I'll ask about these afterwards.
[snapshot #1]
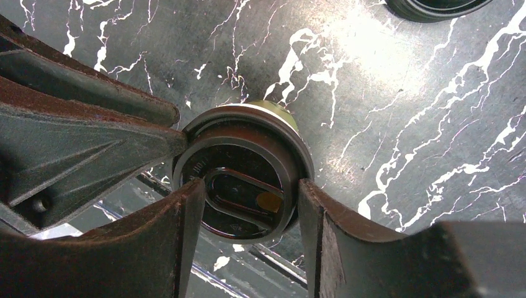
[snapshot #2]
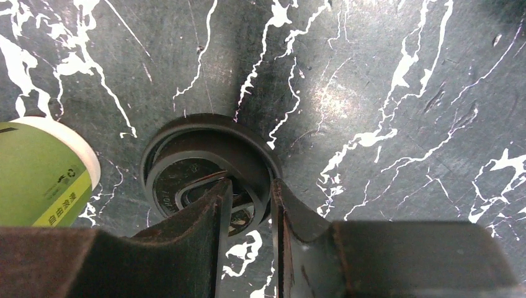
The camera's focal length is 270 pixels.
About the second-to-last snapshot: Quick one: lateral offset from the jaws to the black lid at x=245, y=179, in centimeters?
left 0.2 centimetres

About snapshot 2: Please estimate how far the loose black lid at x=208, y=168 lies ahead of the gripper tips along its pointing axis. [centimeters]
0.6 centimetres

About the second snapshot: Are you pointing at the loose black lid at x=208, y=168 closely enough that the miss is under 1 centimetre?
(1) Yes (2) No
(2) No

